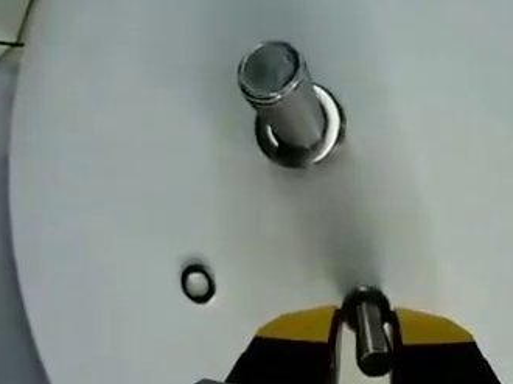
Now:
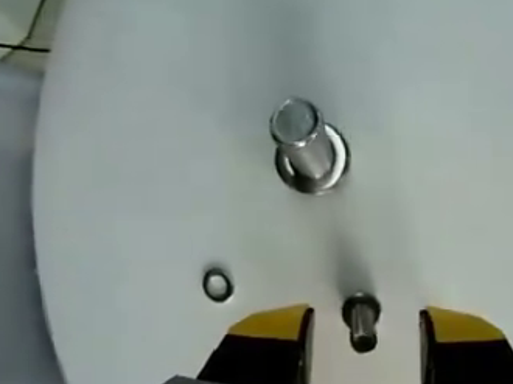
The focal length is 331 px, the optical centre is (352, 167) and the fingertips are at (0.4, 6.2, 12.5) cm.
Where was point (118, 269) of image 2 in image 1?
[95, 270]
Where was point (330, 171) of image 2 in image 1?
[321, 140]
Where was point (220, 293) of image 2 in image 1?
[201, 293]
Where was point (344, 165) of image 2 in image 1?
[338, 133]
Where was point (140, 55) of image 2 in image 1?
[115, 33]
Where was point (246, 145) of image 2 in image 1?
[226, 125]
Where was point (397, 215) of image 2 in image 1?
[402, 192]
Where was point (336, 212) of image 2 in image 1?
[330, 191]
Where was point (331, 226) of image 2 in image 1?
[325, 208]
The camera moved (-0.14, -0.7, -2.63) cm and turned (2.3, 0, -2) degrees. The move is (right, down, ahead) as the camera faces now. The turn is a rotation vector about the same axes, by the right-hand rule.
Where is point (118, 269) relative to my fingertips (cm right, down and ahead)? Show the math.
In image 1: (95, 270)
Lens distortion: too large to triangulate
Depth by eye ≈ 16.0 cm
Right of the camera ≈ -14.4 cm
Down from the camera ≈ 6.3 cm
From the fingertips = (right, down, depth) - fingertips = (-14.4, 6.3, 16.0) - (0.4, 6.2, 12.5) = (-14.8, 0.1, 3.5) cm
Between the fingers? no
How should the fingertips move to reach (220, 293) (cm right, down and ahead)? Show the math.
In image 1: (201, 293)
Lens distortion: too large to triangulate
Depth by eye ≈ 15.8 cm
Right of the camera ≈ -7.0 cm
Down from the camera ≈ 6.8 cm
From the fingertips = (right, down, depth) - fingertips = (-7.0, 6.8, 15.8) - (0.4, 6.2, 12.5) = (-7.4, 0.6, 3.3) cm
Between the fingers? no
